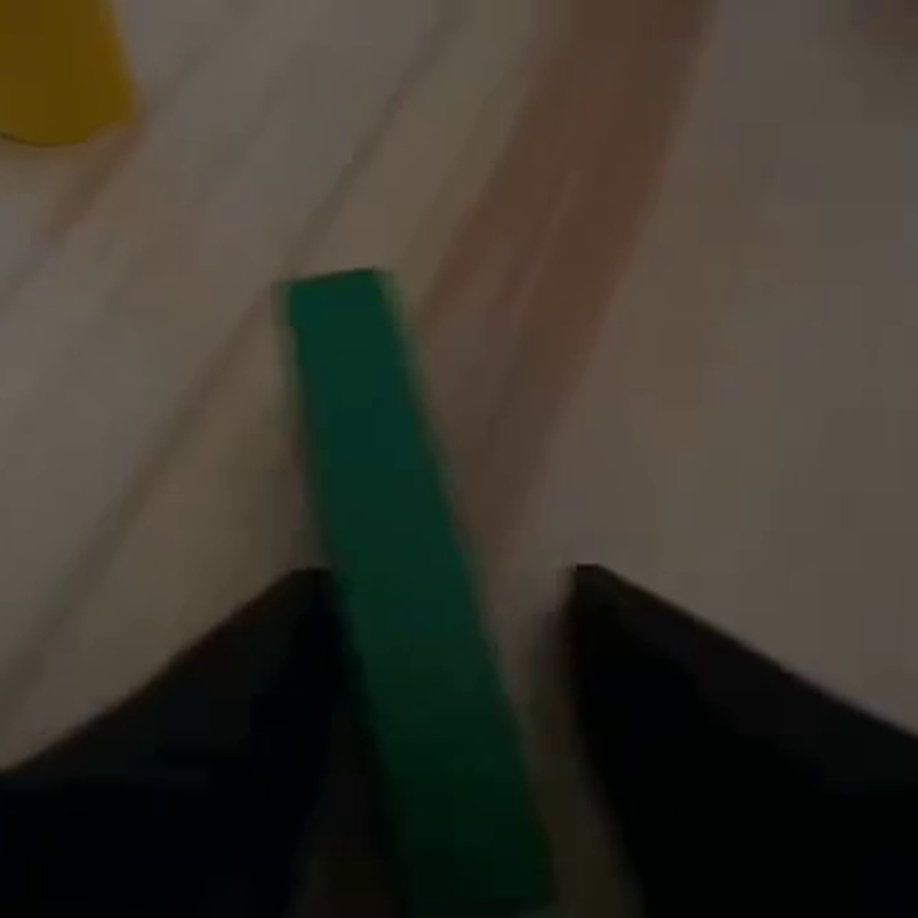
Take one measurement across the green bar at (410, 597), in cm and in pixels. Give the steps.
Physical size ≈ 1.4 cm
Endpoints: (341, 613), (473, 583)
Size in pixels = sqrt((473 - 341)^2 + (613 - 583)^2) = 135 px
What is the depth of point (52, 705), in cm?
10.3
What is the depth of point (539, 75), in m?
0.155
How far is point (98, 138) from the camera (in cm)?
14.7
